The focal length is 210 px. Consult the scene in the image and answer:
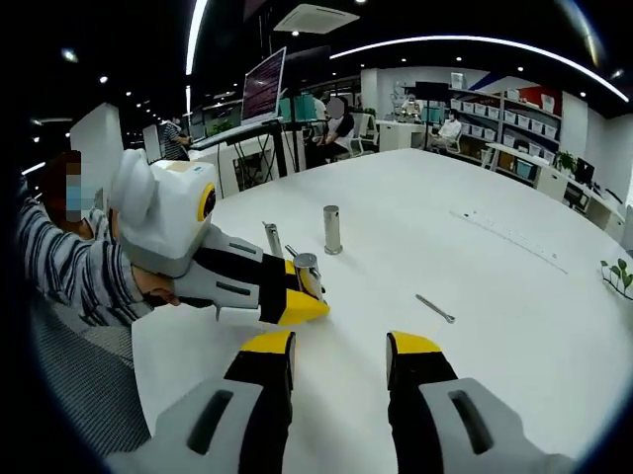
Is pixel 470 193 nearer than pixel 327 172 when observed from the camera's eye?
Yes

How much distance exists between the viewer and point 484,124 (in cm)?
314.8

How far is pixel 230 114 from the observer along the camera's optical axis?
4.259 m

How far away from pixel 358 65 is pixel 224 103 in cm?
392.4

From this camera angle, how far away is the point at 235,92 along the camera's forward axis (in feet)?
13.503

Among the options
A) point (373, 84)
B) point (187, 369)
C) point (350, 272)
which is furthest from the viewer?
point (373, 84)

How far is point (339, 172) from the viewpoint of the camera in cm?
60.4

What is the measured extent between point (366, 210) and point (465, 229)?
0.190 m

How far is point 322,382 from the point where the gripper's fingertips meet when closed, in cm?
5.9

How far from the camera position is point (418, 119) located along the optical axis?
11.014 feet

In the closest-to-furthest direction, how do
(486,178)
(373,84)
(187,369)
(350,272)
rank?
(187,369), (350,272), (486,178), (373,84)

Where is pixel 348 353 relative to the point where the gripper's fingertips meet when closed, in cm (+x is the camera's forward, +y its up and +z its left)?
(4.2, -3.8, -1.3)

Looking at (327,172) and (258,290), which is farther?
(327,172)

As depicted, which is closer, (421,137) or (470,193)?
(470,193)

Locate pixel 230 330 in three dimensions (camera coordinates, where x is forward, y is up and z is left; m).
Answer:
(0.189, -0.094, 0.104)

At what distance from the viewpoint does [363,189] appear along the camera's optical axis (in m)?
0.481

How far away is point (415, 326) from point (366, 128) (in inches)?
135.84

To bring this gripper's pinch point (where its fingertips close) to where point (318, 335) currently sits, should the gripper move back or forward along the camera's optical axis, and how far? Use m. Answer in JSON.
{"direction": "forward", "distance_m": 0.060}

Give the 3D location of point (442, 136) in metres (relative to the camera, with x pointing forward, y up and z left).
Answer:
(3.099, 1.929, -2.079)

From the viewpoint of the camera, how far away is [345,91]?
497.7cm

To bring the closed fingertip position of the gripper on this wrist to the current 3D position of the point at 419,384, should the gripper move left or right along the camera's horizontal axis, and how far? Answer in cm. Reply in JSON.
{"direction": "right", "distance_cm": 2.8}

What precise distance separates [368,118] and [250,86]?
9.429 feet

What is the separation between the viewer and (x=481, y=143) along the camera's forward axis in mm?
3429

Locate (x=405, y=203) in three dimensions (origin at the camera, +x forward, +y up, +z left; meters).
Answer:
(0.407, 0.077, -0.155)

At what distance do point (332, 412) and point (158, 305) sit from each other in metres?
0.171

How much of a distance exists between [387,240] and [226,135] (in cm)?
47.0

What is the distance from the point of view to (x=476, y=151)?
3.615m
